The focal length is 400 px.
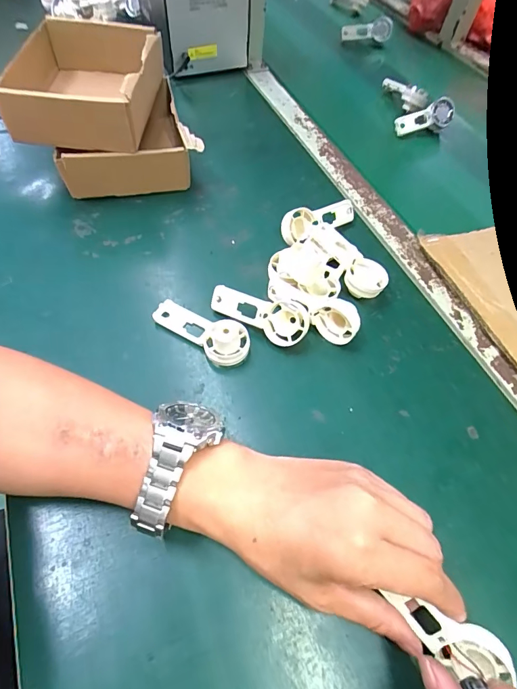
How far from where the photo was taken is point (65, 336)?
363 millimetres

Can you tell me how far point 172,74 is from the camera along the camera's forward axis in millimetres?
613

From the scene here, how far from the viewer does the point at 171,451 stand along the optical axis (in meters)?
0.245

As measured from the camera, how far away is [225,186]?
0.496 metres

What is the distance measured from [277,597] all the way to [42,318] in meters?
0.306

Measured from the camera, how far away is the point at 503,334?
368 millimetres

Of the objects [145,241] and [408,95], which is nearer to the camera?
[145,241]

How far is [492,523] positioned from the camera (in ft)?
0.951

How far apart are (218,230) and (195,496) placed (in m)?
0.298

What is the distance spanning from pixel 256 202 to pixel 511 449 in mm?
364

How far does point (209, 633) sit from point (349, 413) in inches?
7.09

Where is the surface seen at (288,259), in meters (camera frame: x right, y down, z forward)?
(0.029, -0.082, 0.384)

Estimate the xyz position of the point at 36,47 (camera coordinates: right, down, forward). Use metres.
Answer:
(-0.254, -0.341, 0.457)

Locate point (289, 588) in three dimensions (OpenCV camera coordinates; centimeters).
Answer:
(1.8, 14.1, 23.0)

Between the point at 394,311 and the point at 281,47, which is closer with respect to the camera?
the point at 394,311

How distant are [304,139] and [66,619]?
23.18 inches

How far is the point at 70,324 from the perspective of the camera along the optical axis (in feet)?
1.207

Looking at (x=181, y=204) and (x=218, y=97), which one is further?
(x=218, y=97)

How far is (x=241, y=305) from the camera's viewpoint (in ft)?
1.186

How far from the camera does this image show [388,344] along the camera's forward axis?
14.52 inches

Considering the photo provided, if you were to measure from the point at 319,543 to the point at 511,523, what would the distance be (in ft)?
0.568

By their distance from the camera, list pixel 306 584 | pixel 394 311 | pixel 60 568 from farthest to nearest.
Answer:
pixel 394 311
pixel 60 568
pixel 306 584

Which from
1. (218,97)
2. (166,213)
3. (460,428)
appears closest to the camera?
(460,428)
